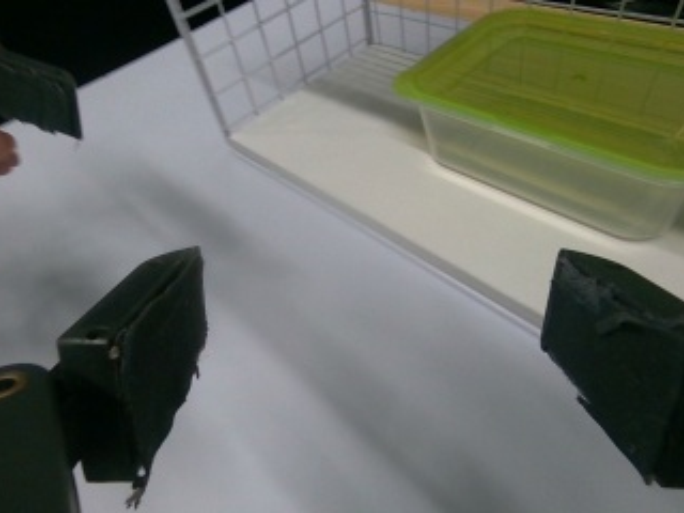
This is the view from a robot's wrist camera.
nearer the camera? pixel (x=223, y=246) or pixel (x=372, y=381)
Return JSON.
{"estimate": "pixel (x=372, y=381)"}

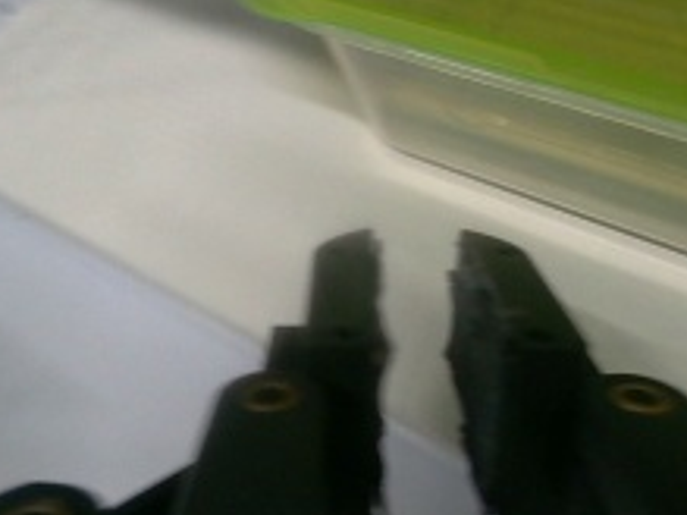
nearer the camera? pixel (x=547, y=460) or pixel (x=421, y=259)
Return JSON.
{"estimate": "pixel (x=547, y=460)"}

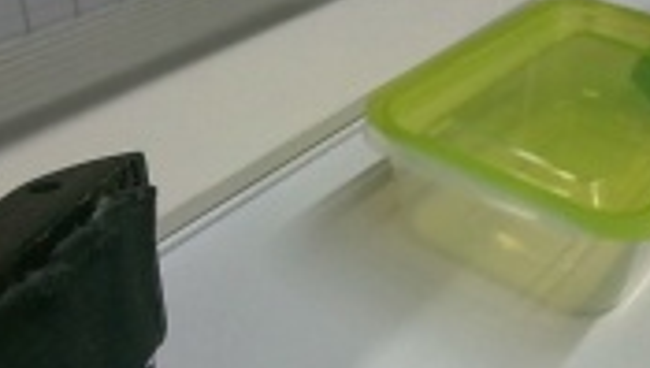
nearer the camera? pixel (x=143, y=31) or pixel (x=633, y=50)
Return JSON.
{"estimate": "pixel (x=633, y=50)"}

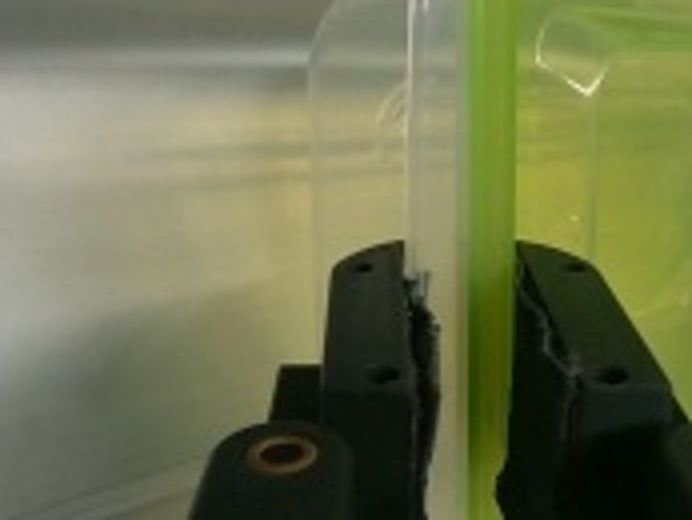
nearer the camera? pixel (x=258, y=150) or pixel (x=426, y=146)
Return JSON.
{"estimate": "pixel (x=426, y=146)"}

